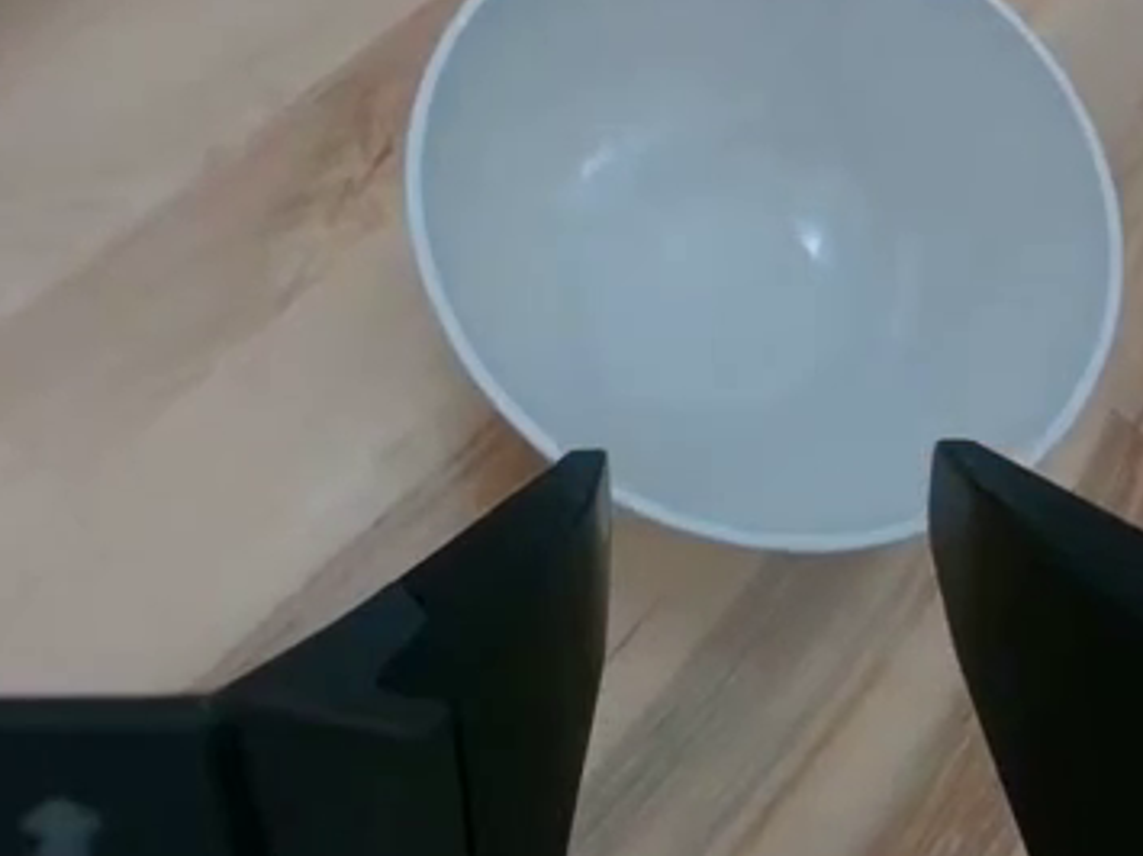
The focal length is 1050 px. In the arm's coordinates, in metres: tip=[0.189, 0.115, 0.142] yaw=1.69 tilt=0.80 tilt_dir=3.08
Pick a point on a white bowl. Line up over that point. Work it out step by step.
White bowl: at (764, 201)
Spot straight below the gripper: (594, 656)
Offset right in the picture: about 0.040 m
Offset up in the picture: about 0.118 m
Picture right, in the arm's axes = (cos(yaw), sin(yaw)) = (cos(1.69), sin(1.69)) = (-0.119, 0.993)
Picture up, in the arm's axes = (-sin(yaw), cos(yaw)) = (-0.993, -0.119)
Move = offset right * picture right + offset up * picture up = 0.040 * (-0.119, 0.993) + 0.118 * (-0.993, -0.119) = (-0.122, 0.026) m
Goal = tip + move = (0.189, 0.115) + (-0.122, 0.026) = (0.067, 0.141) m
Length of the move = sqrt((-0.122)^2 + 0.026^2) = 0.125 m
Lined up already (within 0.02 m)? 0.125 >= 0.02, so no
